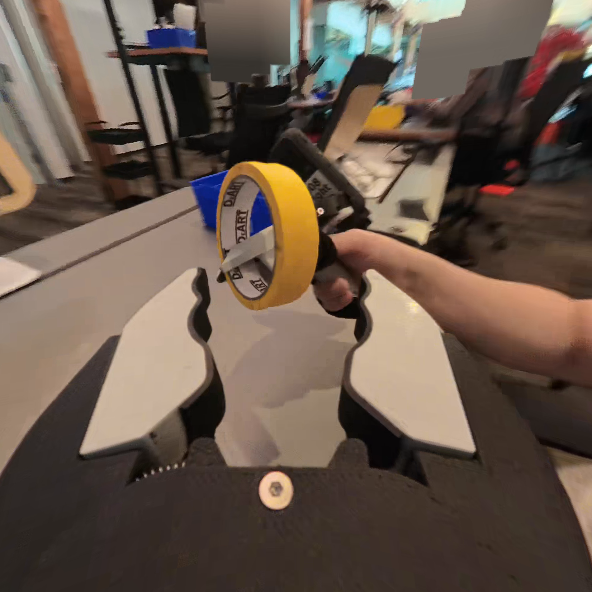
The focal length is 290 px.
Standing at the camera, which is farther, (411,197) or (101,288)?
(411,197)

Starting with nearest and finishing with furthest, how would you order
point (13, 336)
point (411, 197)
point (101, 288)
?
1. point (13, 336)
2. point (101, 288)
3. point (411, 197)

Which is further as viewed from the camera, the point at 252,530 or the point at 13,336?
the point at 13,336

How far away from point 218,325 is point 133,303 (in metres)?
0.153

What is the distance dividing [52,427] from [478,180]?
221.4 centimetres

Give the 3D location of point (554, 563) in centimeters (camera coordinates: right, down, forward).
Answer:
(4.0, 4.2, 4.8)

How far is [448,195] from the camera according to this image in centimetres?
251.5

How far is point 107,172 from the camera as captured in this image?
7.684ft

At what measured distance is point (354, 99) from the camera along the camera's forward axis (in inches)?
32.04

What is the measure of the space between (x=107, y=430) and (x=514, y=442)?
87 millimetres

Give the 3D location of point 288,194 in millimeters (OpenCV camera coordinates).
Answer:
(-4, -56, 155)

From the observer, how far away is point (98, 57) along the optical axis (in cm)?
399.0

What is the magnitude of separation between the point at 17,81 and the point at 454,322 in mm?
4649

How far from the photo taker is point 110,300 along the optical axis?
1.474ft

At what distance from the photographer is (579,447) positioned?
1.274 feet

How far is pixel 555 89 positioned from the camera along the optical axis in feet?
5.253

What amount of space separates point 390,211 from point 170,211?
618 mm

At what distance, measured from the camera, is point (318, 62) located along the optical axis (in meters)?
3.934

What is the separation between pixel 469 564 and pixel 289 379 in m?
0.296

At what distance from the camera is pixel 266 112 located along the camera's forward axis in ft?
3.829

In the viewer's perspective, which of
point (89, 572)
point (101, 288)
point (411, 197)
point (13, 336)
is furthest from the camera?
point (411, 197)

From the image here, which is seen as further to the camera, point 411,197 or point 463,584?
point 411,197

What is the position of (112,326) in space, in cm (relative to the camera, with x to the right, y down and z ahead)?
(-26.2, 4.2, 40.2)
